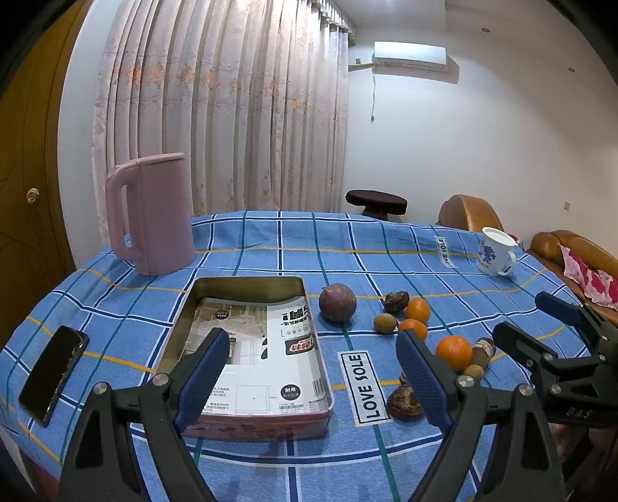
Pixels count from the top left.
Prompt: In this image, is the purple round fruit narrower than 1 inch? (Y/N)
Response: N.

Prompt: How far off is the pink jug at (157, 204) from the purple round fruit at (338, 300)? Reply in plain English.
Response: Straight-line distance, the purple round fruit at (338, 300) to the pink jug at (157, 204): 13.2 inches.

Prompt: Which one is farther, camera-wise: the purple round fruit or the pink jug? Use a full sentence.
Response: As for the purple round fruit and the pink jug, the farther away is the pink jug.

